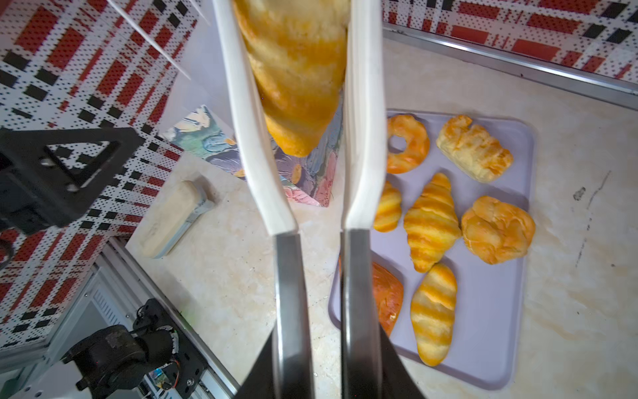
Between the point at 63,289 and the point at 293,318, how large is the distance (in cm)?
81.6

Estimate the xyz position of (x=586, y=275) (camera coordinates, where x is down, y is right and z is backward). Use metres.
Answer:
(0.106, 0.364, -0.308)

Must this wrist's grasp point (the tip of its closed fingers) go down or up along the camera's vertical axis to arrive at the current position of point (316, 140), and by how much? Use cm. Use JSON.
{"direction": "up", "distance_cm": 7.7}

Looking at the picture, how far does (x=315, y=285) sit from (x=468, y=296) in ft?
0.81

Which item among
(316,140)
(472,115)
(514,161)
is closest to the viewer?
(316,140)

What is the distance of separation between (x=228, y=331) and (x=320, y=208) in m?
0.29

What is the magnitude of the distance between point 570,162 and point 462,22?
305mm

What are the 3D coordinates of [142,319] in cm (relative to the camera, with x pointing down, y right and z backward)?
(24.9, -38.7, -47.5)

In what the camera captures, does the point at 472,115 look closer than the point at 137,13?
Yes

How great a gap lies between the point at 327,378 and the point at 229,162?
359mm

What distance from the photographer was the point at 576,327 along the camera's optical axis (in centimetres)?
30.0

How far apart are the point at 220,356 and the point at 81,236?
434mm

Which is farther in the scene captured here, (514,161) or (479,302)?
(514,161)

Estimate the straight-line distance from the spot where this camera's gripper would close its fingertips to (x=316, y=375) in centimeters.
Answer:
36.7

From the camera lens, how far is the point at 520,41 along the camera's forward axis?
16.09 inches

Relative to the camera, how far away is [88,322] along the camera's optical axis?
1.760 feet

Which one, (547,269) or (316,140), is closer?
(316,140)

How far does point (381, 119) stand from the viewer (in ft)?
0.22

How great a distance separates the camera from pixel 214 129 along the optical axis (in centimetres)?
23.4

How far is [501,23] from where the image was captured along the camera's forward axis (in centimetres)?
40.3

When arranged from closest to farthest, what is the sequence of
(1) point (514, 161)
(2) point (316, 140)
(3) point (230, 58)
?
(3) point (230, 58)
(2) point (316, 140)
(1) point (514, 161)

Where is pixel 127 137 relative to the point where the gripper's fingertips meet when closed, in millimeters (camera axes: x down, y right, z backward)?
(-99, -177, -108)

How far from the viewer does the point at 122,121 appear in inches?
19.50

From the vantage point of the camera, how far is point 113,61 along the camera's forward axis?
44.0cm

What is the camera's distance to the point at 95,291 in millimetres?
552

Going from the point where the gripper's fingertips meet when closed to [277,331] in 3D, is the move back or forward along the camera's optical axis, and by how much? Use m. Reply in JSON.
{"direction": "back", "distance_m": 0.036}

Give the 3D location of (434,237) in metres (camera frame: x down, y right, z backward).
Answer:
(0.060, 0.164, -0.331)
